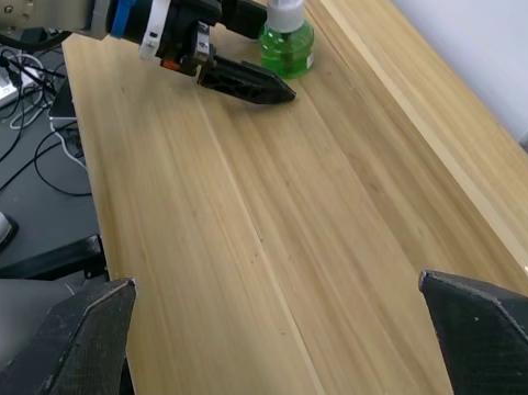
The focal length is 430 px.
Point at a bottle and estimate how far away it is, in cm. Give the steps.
Pixel: (285, 37)
Edge pixels: (262, 30), (313, 30)
Size in pixels = 313 - 262 = 51 px
Real size ≈ 3.9 cm
Distance = focal length * real size / size in pixels = 430 * 3.9 / 51 = 32.9 cm
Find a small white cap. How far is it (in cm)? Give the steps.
Pixel: (285, 4)
Edge pixels: (268, 7), (303, 7)
Size in pixels = 303 - 268 = 35 px
Real size ≈ 2.6 cm
Distance = focal length * real size / size in pixels = 430 * 2.6 / 35 = 31.9 cm
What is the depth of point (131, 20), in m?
0.282
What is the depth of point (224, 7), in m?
0.325
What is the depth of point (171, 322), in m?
0.261
